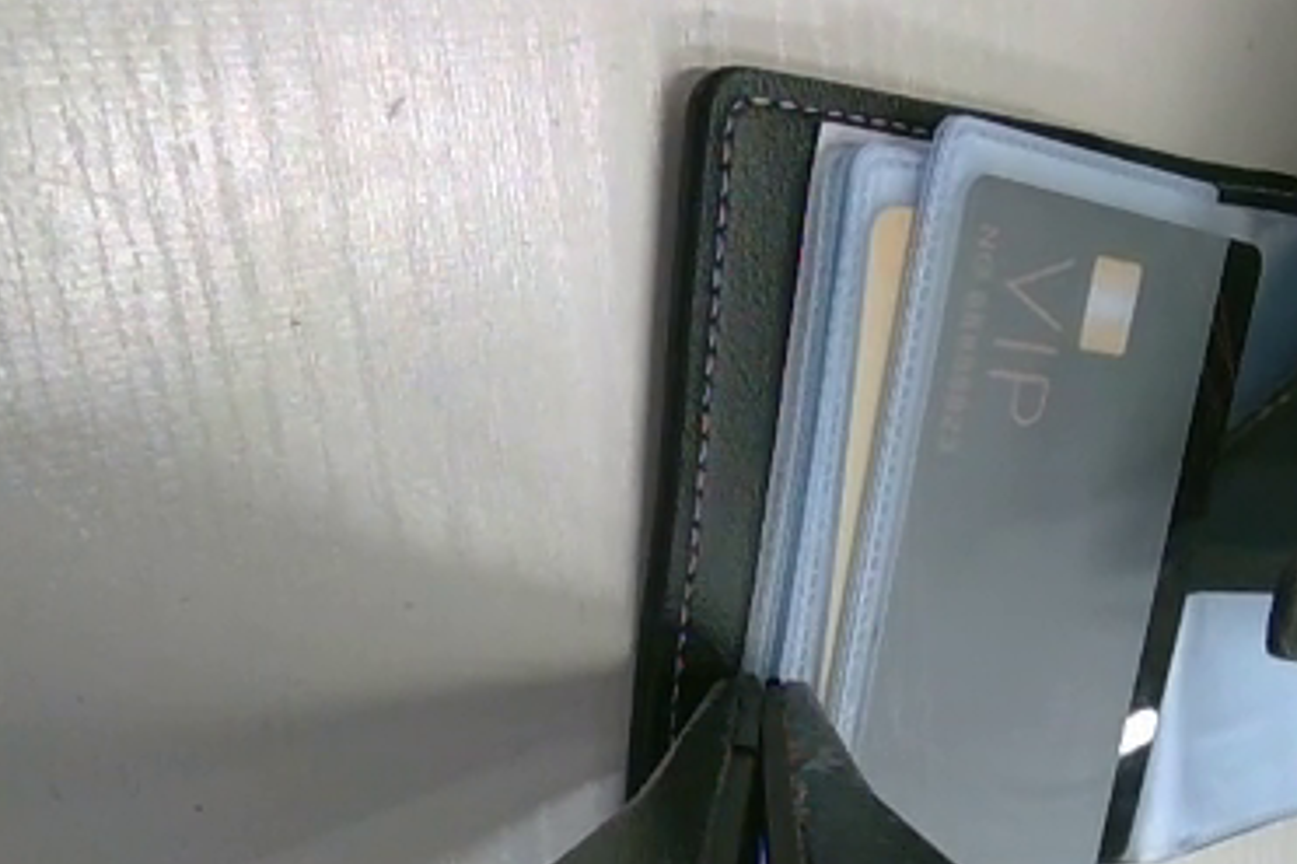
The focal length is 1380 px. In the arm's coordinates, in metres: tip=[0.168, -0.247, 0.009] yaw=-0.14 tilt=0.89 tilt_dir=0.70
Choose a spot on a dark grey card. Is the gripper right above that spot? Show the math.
Dark grey card: pixel (1078, 320)
Where the gripper would land: (727, 696)
Gap right in the picture ≈ 0.043 m
Gap up in the picture ≈ 0.039 m
Picture right, in the arm's axes = (cos(yaw), sin(yaw)) = (cos(-0.14), sin(-0.14)) = (0.990, -0.140)
Picture up, in the arm's axes = (-sin(yaw), cos(yaw)) = (0.140, 0.990)
Move = gap right * picture right + gap up * picture up = 0.043 * (0.990, -0.140) + 0.039 * (0.140, 0.990) = (0.048, 0.033) m
Goal = tip + move = (0.168, -0.247) + (0.048, 0.033) = (0.216, -0.214) m
Length of the move = sqrt(0.048^2 + 0.033^2) = 0.058 m
Lined up (within 0.02 m)? 0.058 >= 0.02, so no
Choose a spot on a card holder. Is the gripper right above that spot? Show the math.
Card holder: pixel (749, 134)
Where the gripper would land: (727, 696)
Gap right in the picture ≈ 0.000 m
Gap up in the picture ≈ 0.060 m
Picture right, in the arm's axes = (cos(yaw), sin(yaw)) = (cos(-0.14), sin(-0.14)) = (0.990, -0.140)
Picture up, in the arm's axes = (-sin(yaw), cos(yaw)) = (0.140, 0.990)
Move = gap right * picture right + gap up * picture up = 0.000 * (0.990, -0.140) + 0.060 * (0.140, 0.990) = (0.008, 0.059) m
Goal = tip + move = (0.168, -0.247) + (0.008, 0.059) = (0.176, -0.188) m
Length of the move = sqrt(0.008^2 + 0.059^2) = 0.060 m
Lined up (within 0.02 m)? 0.060 >= 0.02, so no
